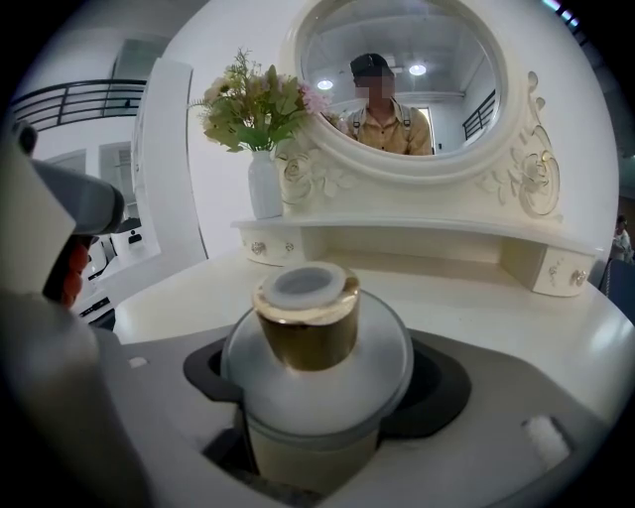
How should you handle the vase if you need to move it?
Grip it gently around its body and keep it upright so it doesn't tip over or drop its flowers.
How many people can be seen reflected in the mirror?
One person is reflected in the mirror.
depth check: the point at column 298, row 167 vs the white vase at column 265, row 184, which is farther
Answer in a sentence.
Of the point at column 298, row 167 and the white vase at column 265, row 184, the more distant from the viewpoint is the point at column 298, row 167.
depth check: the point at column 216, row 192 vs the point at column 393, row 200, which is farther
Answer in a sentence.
Seen from the camera, of the point at column 216, row 192 and the point at column 393, row 200 the further one is the point at column 216, row 192.
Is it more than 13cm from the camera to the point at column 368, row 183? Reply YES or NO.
YES.
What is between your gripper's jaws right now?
A pale, round container with a gold-coloured knob on its lid appears to be held between the jaws.
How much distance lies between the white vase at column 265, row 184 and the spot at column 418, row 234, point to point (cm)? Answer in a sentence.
From the white vase at column 265, row 184 to the spot at column 418, row 234 it is 30cm.
